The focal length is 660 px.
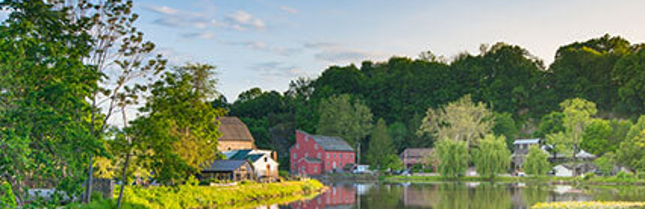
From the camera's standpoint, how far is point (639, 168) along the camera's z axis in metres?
62.0

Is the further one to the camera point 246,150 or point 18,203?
point 246,150

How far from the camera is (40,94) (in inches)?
820

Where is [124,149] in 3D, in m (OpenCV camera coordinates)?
(-8.32, 1.89, 27.95)

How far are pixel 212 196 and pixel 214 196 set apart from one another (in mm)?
167

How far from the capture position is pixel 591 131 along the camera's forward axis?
73351mm

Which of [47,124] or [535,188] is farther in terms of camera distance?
[535,188]

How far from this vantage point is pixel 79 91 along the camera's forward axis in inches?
890

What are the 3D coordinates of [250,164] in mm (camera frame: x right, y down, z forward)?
(-5534, 4620, 50966)

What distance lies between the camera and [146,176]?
33684 millimetres

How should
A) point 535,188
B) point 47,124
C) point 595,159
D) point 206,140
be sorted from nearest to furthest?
point 47,124 < point 206,140 < point 535,188 < point 595,159

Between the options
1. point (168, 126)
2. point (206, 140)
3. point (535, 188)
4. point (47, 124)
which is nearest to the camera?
point (47, 124)

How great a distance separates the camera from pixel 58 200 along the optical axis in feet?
68.1

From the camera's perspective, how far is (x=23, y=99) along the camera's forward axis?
1860 centimetres

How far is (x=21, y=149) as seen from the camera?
56.2 feet

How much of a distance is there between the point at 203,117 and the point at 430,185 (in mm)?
35279

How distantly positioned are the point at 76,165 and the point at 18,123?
2807 millimetres

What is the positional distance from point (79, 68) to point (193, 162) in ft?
41.6

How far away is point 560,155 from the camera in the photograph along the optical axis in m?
79.1

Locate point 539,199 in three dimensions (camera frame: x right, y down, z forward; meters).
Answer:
(13.68, 5.96, 41.38)

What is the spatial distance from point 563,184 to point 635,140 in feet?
27.3

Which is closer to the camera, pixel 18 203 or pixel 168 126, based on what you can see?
pixel 18 203

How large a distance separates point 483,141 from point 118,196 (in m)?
48.9
